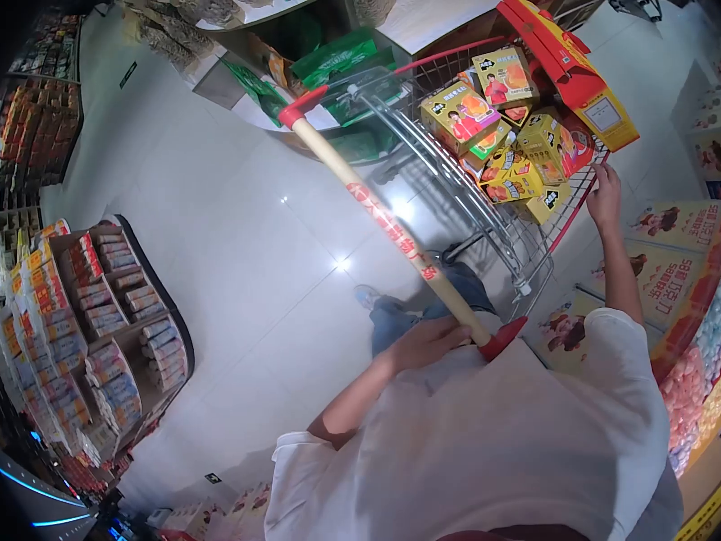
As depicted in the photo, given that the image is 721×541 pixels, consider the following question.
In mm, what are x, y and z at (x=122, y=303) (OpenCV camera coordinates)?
(-1485, 199, 1238)

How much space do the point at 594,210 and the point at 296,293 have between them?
141.9 centimetres

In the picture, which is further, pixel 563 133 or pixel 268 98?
pixel 268 98

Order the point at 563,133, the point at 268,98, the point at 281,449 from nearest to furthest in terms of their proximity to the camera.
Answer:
the point at 281,449
the point at 563,133
the point at 268,98

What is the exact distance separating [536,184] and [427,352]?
43.7 cm

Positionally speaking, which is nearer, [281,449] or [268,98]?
[281,449]

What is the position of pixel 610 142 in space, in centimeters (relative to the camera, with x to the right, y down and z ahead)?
(57.0, -30.2, 38.7)

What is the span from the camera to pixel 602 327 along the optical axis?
0.247 m

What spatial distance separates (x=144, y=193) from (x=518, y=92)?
2071 millimetres

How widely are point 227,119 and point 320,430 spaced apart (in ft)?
4.946

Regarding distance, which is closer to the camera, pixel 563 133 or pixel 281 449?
pixel 281 449

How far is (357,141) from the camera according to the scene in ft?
3.256

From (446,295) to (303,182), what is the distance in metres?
1.135

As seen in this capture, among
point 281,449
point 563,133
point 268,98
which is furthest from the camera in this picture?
point 268,98

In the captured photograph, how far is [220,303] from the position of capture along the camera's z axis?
5.071 feet

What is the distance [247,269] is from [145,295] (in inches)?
32.09

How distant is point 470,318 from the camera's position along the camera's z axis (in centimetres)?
38.8

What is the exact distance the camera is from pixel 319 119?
67.3cm

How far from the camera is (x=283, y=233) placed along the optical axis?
56.01 inches

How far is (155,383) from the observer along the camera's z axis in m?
1.374

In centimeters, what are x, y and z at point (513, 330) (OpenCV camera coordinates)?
(24.1, 9.4, 38.2)

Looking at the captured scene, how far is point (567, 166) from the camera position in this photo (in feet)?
1.442

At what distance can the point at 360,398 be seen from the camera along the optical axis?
14.92 inches
